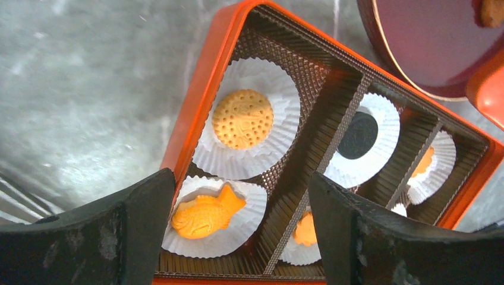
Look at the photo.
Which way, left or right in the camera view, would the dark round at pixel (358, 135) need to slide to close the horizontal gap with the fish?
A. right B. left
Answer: B
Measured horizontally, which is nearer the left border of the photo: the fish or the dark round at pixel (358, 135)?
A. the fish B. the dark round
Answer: A
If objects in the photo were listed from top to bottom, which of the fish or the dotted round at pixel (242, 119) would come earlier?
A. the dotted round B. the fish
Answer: A
